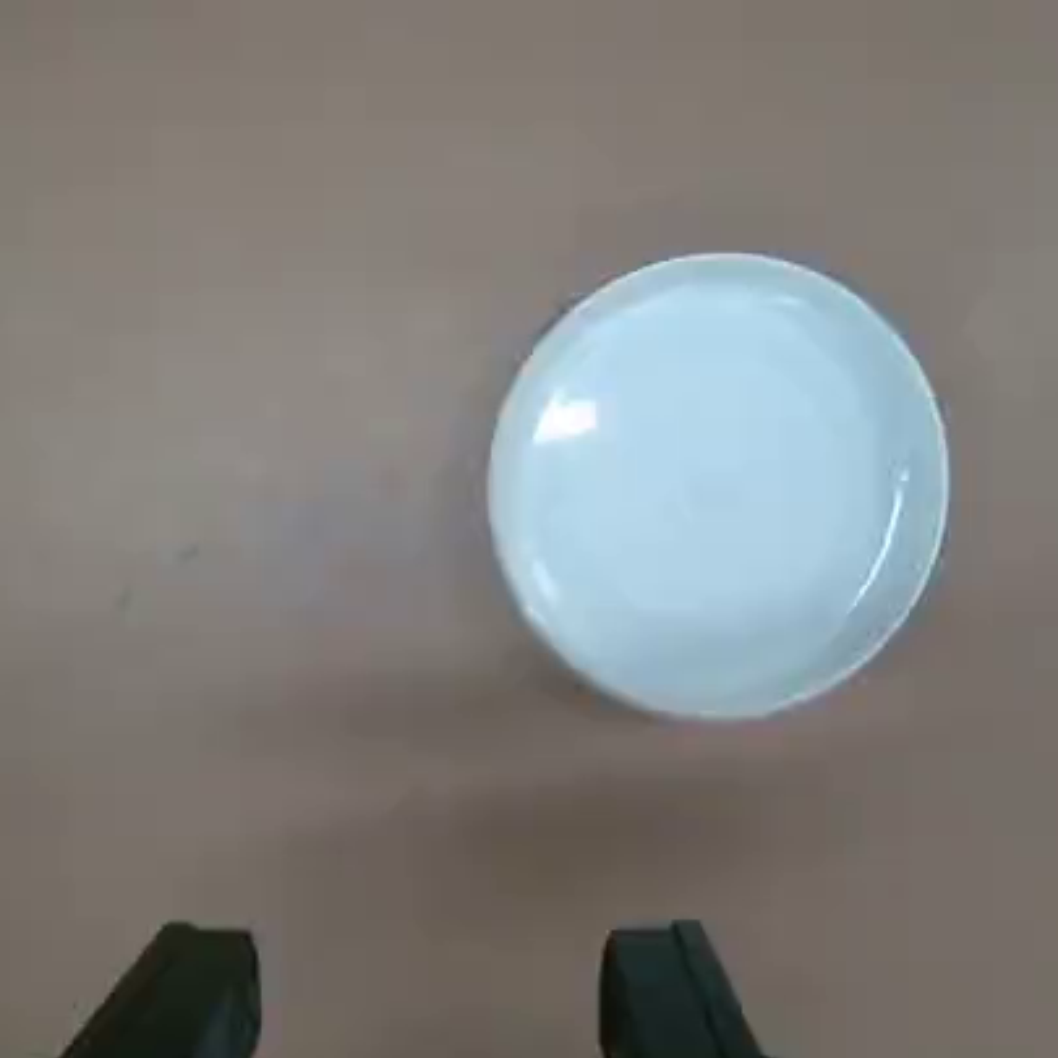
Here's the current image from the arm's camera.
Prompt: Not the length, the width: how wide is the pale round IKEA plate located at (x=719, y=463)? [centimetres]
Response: I'd estimate 18.6 centimetres.

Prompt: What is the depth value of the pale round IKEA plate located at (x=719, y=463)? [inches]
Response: 16.4 inches or so.

